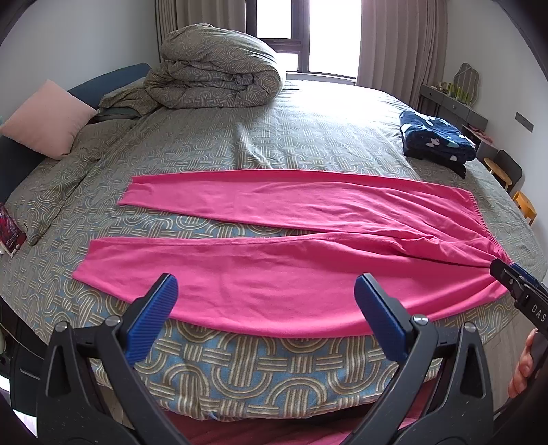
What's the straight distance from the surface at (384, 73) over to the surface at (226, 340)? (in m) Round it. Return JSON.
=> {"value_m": 2.82}
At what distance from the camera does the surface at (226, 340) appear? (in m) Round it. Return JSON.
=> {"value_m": 0.20}
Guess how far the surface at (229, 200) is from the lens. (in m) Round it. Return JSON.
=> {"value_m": 0.39}
